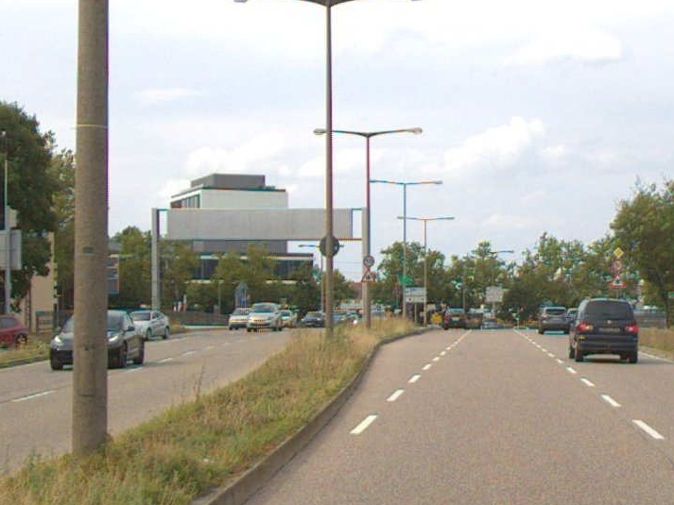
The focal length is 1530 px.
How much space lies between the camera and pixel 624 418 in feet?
66.3

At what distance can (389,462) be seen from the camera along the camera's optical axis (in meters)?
14.5

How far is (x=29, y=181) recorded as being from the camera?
264 feet

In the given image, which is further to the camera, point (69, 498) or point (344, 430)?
point (344, 430)

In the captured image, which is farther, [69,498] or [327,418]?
[327,418]

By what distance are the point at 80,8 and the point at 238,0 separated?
3584 cm

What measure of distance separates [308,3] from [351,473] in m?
33.2

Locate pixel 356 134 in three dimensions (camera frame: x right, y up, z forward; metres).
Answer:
(1.09, 5.88, 80.28)

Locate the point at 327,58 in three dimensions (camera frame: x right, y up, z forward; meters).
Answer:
(-0.24, 5.42, 45.34)

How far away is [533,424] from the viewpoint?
19.1 m

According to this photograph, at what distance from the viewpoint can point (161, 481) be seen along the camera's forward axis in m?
9.67

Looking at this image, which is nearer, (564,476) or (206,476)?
(206,476)

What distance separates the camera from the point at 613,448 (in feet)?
52.0

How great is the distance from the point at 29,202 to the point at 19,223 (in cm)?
878

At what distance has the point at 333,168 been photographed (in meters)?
45.3

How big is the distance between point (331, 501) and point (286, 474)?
181 centimetres

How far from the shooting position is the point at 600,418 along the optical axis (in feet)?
65.8

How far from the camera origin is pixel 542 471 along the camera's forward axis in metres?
13.7

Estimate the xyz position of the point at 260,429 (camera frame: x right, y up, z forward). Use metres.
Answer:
(-0.73, -1.63, 14.84)

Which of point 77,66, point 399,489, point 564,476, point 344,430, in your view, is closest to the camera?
point 77,66

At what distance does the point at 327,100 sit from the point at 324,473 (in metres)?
32.4

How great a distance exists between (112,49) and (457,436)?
8116 millimetres

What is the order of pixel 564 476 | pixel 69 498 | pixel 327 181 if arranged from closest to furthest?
pixel 69 498 → pixel 564 476 → pixel 327 181
